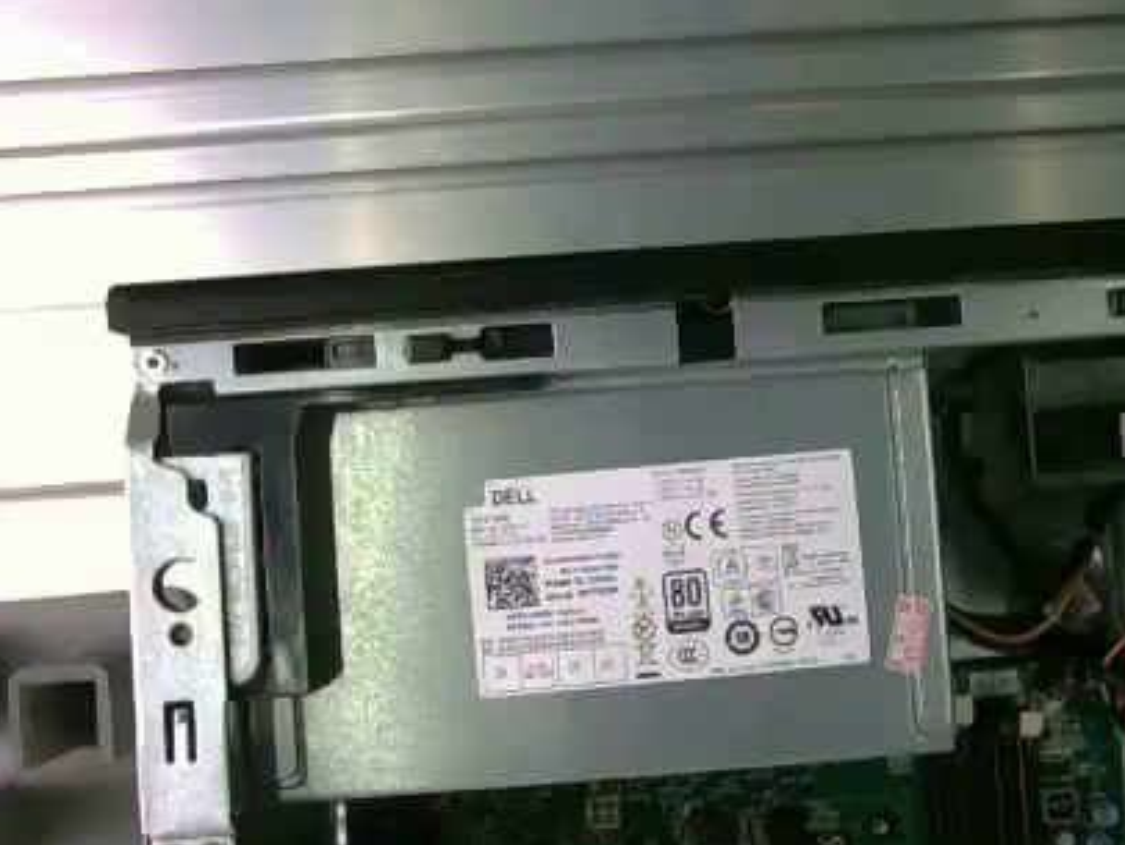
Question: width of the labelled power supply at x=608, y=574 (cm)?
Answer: 7.7 cm

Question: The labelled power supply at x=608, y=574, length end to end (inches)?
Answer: 4.7 in

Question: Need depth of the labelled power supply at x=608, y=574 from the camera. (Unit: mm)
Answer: 216 mm

